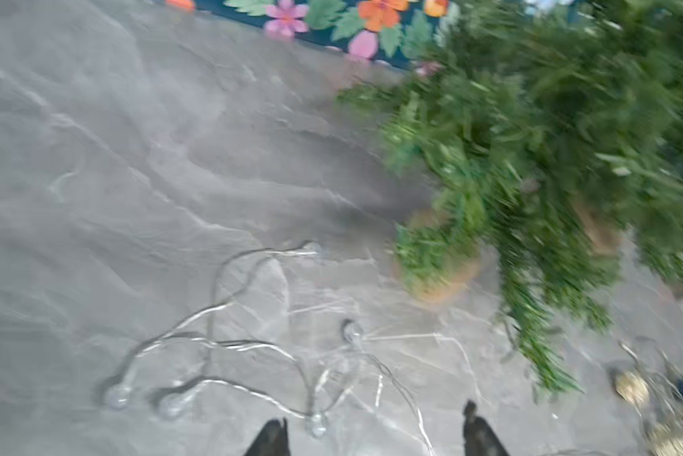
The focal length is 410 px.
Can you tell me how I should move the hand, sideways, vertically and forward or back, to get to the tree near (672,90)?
Right 157 mm, up 40 mm, forward 161 mm
